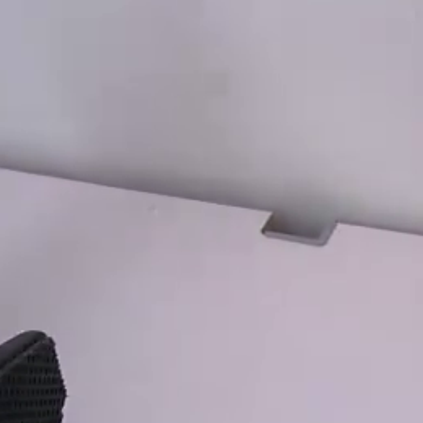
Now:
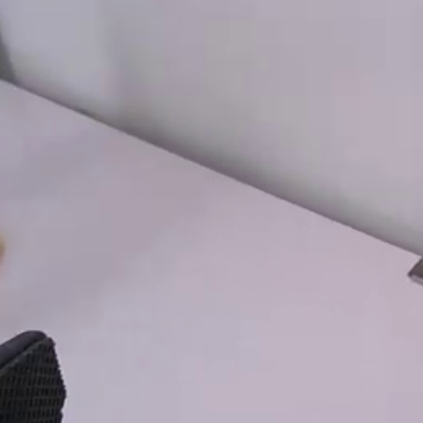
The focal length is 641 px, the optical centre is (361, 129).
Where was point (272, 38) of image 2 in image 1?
[75, 30]
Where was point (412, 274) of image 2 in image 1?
[265, 230]
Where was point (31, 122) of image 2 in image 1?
out of view
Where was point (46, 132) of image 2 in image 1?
out of view
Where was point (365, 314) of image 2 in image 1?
[220, 278]
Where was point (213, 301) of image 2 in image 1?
[67, 304]
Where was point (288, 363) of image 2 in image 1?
[149, 342]
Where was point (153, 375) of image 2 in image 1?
hidden
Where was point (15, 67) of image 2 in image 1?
out of view
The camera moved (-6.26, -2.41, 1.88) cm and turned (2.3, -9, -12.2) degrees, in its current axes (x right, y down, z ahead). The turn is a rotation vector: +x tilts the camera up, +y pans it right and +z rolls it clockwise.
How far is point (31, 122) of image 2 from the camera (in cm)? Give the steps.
Match in image 1: out of view, so can't triangulate
Estimated depth ≈ 80.2 cm
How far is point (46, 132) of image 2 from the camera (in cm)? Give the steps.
Match in image 1: out of view, so can't triangulate
Estimated depth ≈ 78.2 cm
